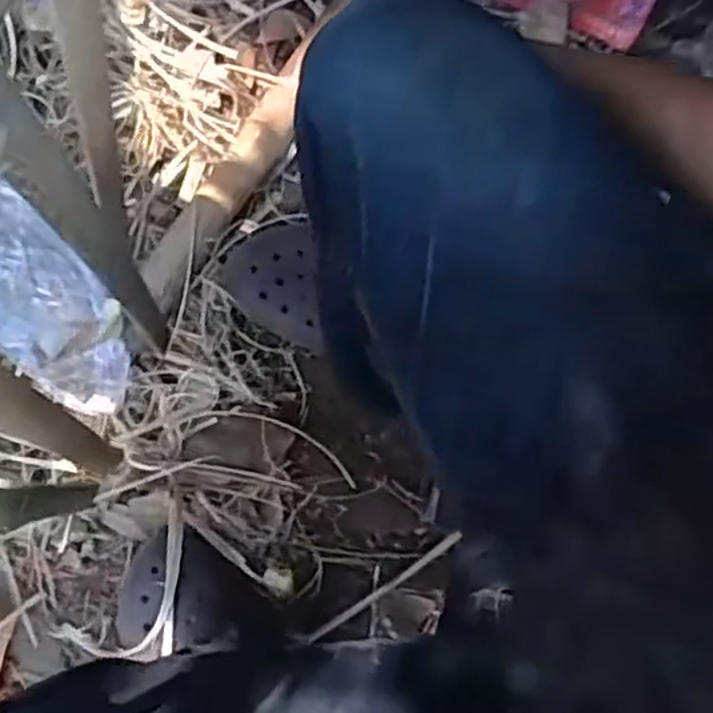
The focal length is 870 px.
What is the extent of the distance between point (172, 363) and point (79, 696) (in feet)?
1.474

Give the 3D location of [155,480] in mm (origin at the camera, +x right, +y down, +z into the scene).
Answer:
(-186, 112, 772)

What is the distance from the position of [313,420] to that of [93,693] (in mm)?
460

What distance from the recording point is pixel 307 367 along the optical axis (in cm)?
85.5

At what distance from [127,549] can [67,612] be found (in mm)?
76

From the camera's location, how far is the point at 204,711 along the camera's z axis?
0.397m

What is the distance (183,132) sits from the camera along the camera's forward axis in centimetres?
83.7

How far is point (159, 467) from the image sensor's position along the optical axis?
778 millimetres

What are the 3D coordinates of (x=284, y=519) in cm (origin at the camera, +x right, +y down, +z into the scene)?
(-7.3, 15.1, 81.8)

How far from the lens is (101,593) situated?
784 mm

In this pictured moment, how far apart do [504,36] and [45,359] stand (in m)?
0.512

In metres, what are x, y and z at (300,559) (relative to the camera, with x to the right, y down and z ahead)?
(-0.058, 0.186, 0.814)

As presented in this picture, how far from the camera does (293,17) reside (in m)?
0.895

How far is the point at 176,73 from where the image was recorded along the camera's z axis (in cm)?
84.5

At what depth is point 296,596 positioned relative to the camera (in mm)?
804

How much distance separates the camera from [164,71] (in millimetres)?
841
